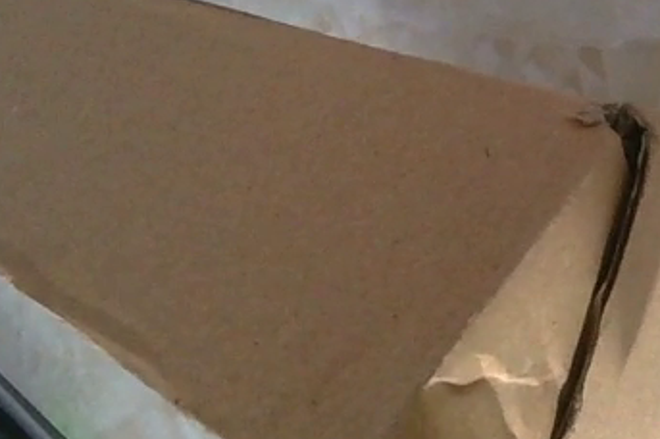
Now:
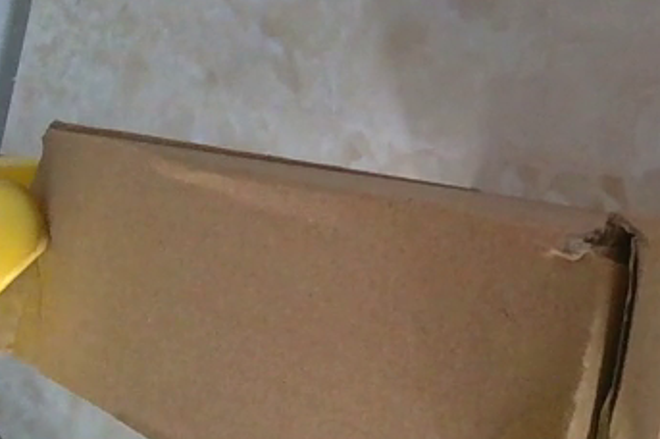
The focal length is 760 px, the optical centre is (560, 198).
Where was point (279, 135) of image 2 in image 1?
[244, 8]
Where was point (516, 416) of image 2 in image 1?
moved
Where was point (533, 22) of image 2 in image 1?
out of view
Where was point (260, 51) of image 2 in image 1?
out of view
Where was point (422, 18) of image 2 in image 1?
out of view
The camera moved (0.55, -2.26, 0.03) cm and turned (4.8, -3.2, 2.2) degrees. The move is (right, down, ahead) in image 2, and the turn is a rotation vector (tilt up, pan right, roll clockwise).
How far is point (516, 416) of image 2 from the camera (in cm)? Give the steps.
Match in image 1: it moved, so can't triangulate
Depth ≈ 9.3 cm
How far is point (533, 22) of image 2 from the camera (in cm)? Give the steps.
Match in image 1: out of view, so can't triangulate
Depth ≈ 28.5 cm
